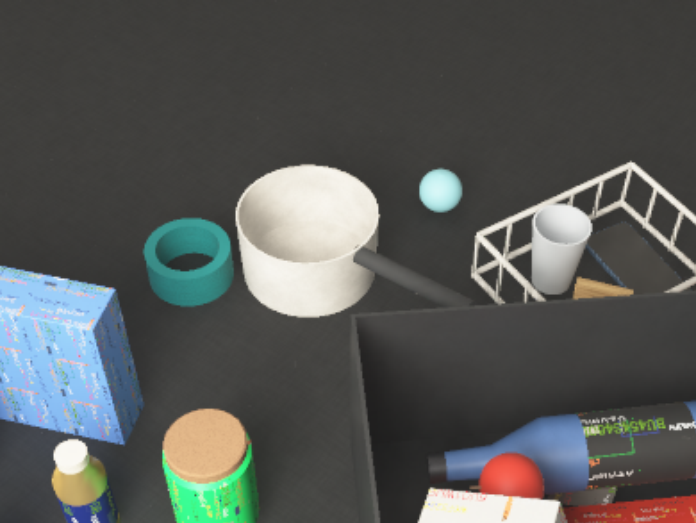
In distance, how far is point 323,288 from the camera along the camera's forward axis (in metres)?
1.28

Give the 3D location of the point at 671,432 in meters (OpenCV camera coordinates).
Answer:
(0.312, 0.165, 1.023)

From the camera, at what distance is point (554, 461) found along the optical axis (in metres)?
1.02

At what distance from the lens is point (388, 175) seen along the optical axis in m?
1.50

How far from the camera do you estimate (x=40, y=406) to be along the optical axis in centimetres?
118.0

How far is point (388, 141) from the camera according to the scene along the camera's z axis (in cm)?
154.3

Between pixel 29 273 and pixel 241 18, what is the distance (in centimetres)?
76.7

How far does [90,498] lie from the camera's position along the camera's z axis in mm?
1052

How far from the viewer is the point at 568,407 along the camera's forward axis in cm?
117.5

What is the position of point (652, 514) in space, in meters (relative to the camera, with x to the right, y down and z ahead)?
(0.307, 0.256, 1.070)

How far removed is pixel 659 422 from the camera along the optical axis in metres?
1.03

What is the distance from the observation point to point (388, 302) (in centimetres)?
133.6

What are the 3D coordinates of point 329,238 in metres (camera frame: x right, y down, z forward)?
(-0.023, -0.030, 1.407)
